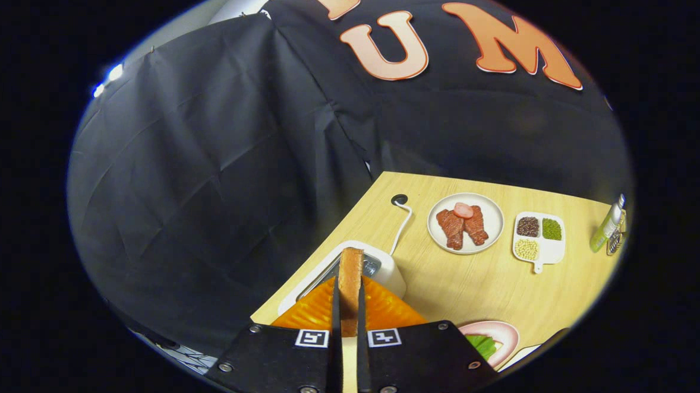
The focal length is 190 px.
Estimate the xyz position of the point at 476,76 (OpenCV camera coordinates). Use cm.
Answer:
(36.2, -39.8, 36.2)

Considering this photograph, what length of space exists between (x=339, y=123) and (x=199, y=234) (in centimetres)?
86.9

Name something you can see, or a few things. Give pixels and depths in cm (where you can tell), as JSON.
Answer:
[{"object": "white plate", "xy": [440, 235], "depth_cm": 43.9}, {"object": "pink plate", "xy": [509, 333]}, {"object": "white toaster", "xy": [387, 270], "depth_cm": 26.1}, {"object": "green bottle", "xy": [606, 225]}, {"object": "small white divided tray", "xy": [549, 252]}]

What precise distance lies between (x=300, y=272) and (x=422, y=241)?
0.36 meters

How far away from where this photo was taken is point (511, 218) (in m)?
0.37

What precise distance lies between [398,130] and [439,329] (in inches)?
33.74

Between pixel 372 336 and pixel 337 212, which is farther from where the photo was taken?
pixel 337 212

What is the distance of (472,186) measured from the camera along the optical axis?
1.718 ft

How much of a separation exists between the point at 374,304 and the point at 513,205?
0.53 metres

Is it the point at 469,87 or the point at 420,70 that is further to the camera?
the point at 420,70

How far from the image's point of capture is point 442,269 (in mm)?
371

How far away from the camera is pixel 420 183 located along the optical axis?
640 mm

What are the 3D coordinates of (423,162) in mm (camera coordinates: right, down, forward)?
(333, -176, 833)

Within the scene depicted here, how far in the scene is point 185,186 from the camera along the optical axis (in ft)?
1.75

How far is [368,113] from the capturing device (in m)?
0.85

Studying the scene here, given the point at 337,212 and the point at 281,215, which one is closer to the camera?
the point at 281,215

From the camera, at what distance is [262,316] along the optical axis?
409 mm

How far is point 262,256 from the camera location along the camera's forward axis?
82.2 centimetres
